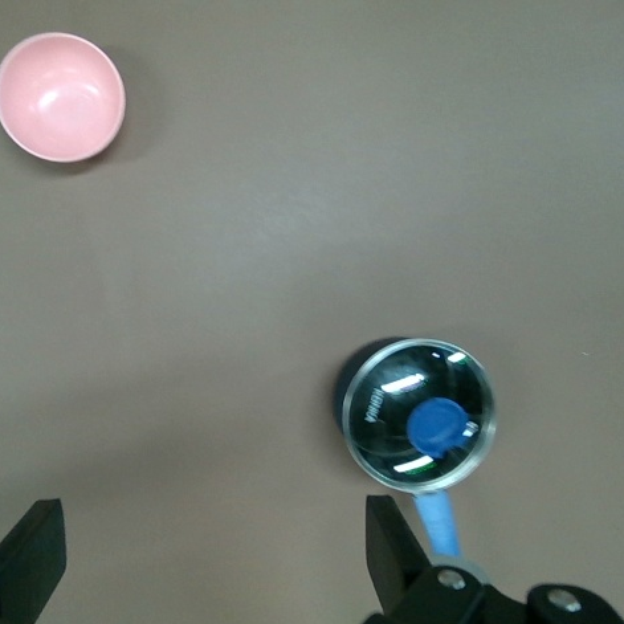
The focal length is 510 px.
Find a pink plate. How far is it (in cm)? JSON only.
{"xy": [58, 93], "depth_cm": 60.9}
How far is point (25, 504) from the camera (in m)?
0.637
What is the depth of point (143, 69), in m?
0.612
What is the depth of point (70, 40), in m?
0.582
